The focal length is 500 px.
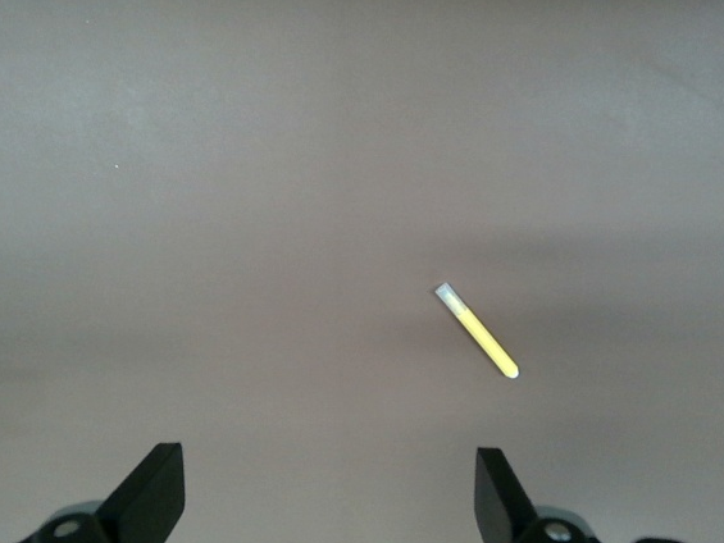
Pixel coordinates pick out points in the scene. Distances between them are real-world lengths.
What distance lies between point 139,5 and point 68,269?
10.60 inches

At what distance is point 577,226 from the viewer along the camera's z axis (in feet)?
1.689

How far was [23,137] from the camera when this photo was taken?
1.592 ft

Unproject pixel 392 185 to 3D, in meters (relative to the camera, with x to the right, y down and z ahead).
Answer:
(0.031, -0.087, 0.502)

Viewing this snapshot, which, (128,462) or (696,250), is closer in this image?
(696,250)

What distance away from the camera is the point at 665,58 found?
18.95 inches

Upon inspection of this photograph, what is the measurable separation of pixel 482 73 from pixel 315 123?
169mm

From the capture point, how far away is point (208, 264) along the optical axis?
516 millimetres

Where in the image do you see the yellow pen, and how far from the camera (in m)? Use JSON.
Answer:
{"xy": [476, 331], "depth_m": 0.531}

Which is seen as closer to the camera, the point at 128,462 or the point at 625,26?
the point at 625,26

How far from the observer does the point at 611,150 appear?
0.499 metres

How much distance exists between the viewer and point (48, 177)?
494mm

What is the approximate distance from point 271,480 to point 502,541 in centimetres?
50.7

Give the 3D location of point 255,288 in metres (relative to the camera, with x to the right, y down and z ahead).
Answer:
(-0.111, 0.018, 0.522)

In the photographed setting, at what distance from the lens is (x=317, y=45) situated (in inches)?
18.61

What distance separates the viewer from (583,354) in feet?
1.791

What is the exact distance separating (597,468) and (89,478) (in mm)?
594
